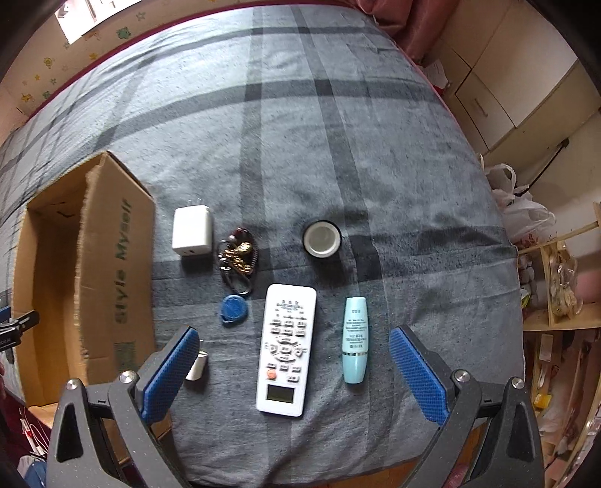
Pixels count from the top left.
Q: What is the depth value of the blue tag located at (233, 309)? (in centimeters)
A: 23 centimeters or so.
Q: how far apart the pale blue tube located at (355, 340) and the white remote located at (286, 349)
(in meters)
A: They're about 0.07 meters apart.
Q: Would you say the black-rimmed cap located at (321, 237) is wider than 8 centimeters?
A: No
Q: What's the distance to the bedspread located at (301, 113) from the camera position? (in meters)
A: About 0.29 meters from the camera.
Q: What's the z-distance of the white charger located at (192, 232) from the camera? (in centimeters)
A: That's 23 centimeters.
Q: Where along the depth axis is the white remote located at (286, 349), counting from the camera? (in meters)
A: It's about 0.21 meters away.
